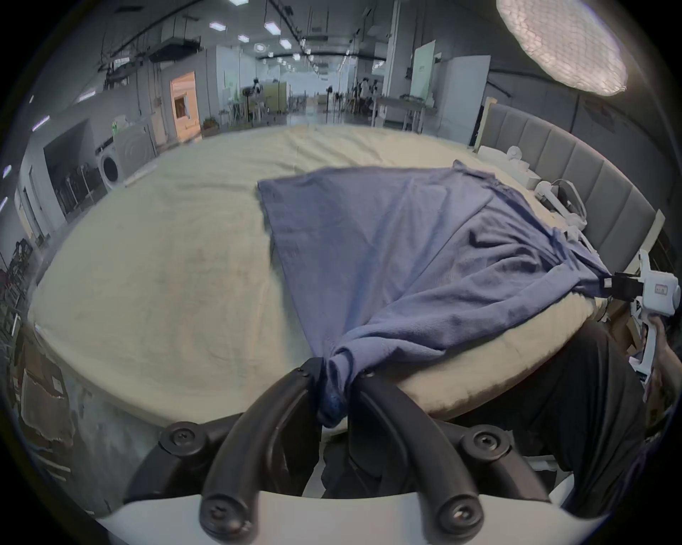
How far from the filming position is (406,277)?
0.20 m
